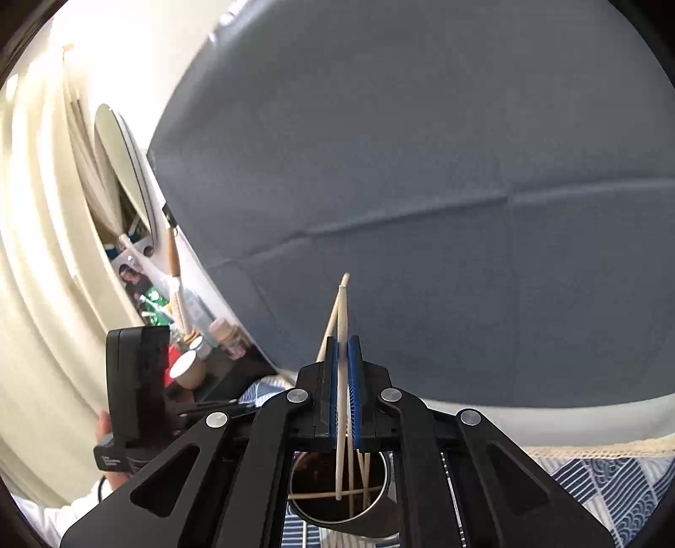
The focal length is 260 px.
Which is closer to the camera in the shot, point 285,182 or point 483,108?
point 483,108

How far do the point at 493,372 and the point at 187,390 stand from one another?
26.88 inches

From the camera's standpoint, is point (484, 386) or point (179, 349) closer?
point (484, 386)

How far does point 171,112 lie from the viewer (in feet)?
0.952

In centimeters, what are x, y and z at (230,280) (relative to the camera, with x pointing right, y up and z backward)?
(-21.0, 0.1, -48.6)

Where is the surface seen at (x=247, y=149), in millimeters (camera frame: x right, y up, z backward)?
(-103, 153, -260)

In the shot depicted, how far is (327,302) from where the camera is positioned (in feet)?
1.135

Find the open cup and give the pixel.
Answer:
(316, 509)

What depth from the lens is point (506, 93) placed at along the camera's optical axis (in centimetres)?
11.0

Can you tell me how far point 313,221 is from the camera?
0.273 meters

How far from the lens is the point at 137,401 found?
0.111m

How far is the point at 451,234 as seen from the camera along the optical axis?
198 millimetres

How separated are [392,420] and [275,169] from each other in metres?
0.263

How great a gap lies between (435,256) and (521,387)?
21.3cm

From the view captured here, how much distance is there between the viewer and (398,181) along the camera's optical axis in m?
0.197

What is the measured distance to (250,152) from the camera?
0.857ft

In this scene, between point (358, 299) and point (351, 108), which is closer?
point (351, 108)

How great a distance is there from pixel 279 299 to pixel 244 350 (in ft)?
0.964
